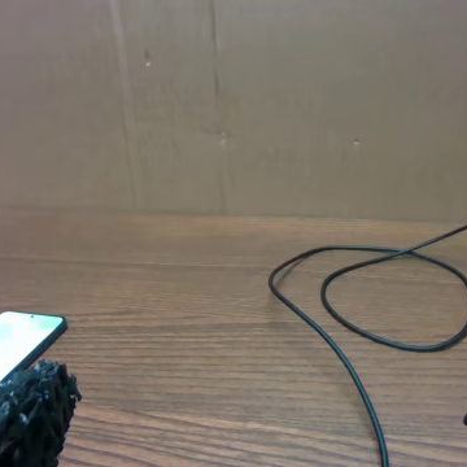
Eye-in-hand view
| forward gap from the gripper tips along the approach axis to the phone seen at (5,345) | 22 centimeters |
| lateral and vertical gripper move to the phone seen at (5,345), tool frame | 25 centimeters left, then 18 centimeters down |
